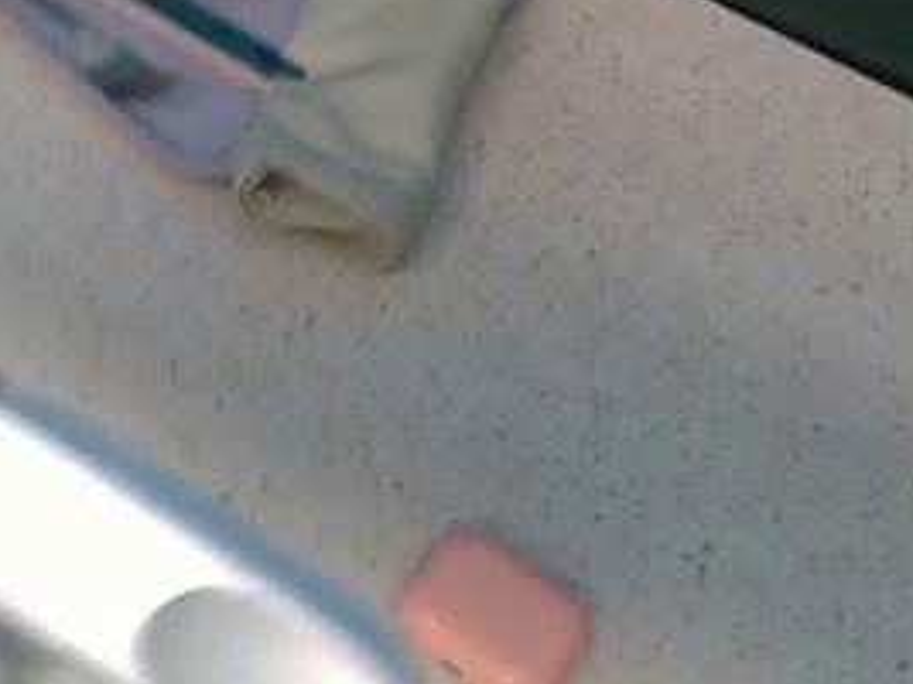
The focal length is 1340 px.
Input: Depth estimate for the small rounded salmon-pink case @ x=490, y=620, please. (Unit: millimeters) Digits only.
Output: 435
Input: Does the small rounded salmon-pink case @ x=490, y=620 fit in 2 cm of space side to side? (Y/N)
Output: N.
